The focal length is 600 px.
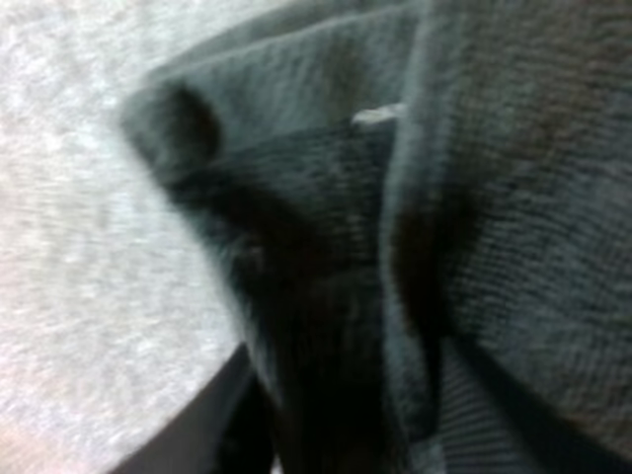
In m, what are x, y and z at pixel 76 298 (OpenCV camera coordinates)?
(-0.076, 0.016, 0.186)

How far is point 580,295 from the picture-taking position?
0.379ft

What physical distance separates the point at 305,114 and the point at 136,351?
10.1 cm

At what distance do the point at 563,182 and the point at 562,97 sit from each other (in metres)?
0.015

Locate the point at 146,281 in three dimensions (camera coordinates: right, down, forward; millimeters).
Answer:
(-50, 10, 172)

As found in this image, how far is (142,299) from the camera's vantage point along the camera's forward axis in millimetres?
175

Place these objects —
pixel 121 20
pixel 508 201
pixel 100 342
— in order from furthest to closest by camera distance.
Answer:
pixel 100 342 > pixel 121 20 > pixel 508 201

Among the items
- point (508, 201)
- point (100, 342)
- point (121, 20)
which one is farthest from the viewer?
point (100, 342)

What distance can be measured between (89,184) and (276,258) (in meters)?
0.073

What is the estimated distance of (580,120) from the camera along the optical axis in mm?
108

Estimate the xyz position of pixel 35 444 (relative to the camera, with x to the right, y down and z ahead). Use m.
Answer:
(-0.103, 0.071, 0.216)

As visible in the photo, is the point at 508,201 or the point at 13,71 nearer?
the point at 508,201

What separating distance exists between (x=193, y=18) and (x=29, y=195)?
0.079 meters

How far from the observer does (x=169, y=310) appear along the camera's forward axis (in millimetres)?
172

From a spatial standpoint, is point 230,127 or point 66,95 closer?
point 230,127

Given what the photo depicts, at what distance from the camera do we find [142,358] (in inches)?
7.20

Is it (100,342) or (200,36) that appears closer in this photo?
(200,36)

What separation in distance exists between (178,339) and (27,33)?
0.300 feet

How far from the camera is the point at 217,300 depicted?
0.163 metres

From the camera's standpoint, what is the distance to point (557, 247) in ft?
0.374

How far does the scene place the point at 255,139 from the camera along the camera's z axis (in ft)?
0.402

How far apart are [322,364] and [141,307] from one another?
74mm

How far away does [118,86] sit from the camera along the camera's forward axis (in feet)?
0.500
